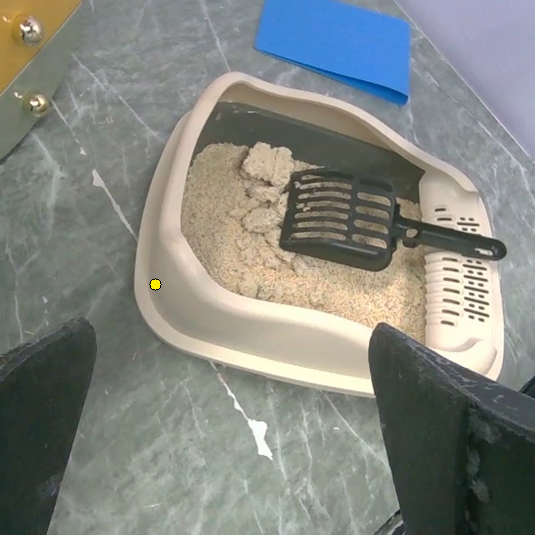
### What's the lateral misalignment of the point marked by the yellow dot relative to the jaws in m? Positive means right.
-0.071

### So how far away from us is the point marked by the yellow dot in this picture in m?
0.390

